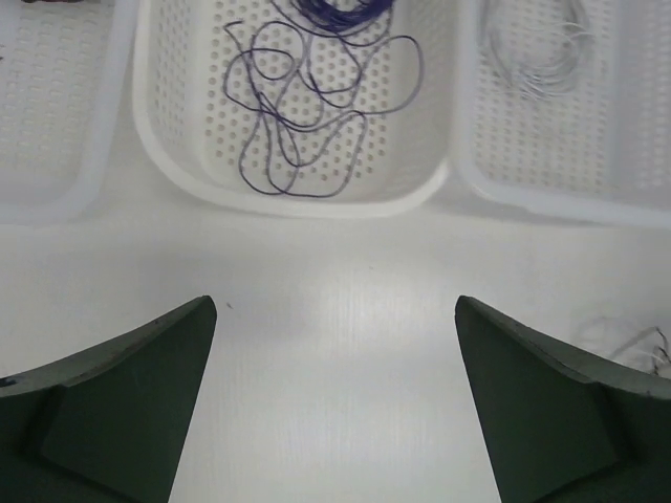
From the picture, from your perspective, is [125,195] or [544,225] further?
[544,225]

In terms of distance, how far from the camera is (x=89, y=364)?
86 mm

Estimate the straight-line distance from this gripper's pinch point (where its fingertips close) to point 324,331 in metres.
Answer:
0.24

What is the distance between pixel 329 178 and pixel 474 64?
153 millimetres

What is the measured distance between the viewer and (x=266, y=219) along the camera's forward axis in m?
0.38

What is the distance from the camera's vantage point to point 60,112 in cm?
34.9

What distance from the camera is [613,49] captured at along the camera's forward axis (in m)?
0.43

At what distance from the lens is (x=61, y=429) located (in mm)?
69

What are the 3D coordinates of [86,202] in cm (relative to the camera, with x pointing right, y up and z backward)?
(-14.9, 3.9, -25.7)

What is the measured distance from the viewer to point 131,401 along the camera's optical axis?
0.300 feet

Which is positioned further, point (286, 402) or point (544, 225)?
point (544, 225)

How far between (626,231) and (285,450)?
0.43 meters

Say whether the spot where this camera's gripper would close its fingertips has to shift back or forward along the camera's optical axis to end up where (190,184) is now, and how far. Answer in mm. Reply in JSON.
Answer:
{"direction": "forward", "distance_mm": 134}

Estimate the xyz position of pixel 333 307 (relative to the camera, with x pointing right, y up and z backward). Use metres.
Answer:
(0.009, -0.041, -0.384)

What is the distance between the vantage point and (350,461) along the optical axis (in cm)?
38.2

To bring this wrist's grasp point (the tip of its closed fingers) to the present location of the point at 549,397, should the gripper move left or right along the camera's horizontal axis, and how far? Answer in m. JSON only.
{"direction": "right", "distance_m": 0.048}

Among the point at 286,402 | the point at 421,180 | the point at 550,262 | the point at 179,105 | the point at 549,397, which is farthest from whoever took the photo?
the point at 550,262

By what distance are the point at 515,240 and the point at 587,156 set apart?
12.7cm

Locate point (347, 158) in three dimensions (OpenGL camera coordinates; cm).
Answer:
(2.2, 9.9, -38.6)

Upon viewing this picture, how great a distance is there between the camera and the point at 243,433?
1.209 ft

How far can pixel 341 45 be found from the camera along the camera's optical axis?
38.8 centimetres

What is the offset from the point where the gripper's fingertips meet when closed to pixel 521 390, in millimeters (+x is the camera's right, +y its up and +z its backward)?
(48, -13, 55)

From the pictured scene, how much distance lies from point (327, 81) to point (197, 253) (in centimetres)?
20.3

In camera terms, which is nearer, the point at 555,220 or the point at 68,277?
the point at 68,277

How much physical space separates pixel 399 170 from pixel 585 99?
9.41 inches

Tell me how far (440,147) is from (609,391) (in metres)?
0.28

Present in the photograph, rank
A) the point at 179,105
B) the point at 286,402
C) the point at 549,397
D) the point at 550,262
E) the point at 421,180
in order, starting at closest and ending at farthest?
the point at 549,397
the point at 421,180
the point at 179,105
the point at 286,402
the point at 550,262
